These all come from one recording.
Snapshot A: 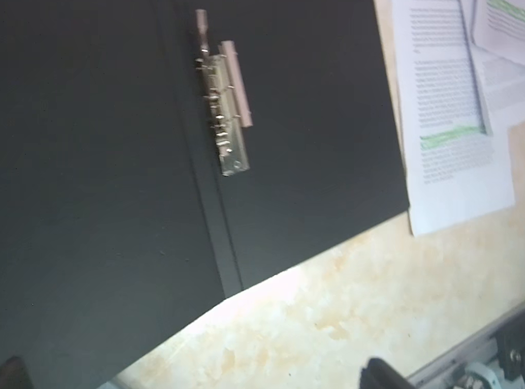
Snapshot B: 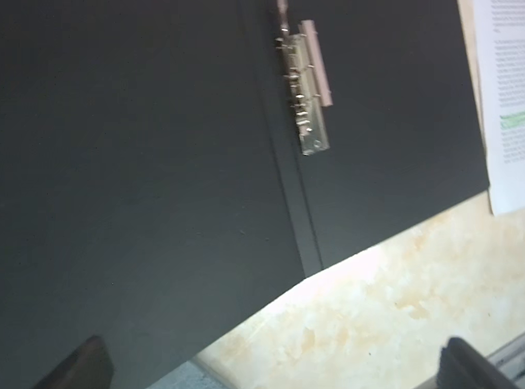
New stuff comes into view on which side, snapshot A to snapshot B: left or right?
left
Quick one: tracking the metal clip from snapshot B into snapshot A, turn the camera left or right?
left
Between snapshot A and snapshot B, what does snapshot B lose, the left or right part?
right
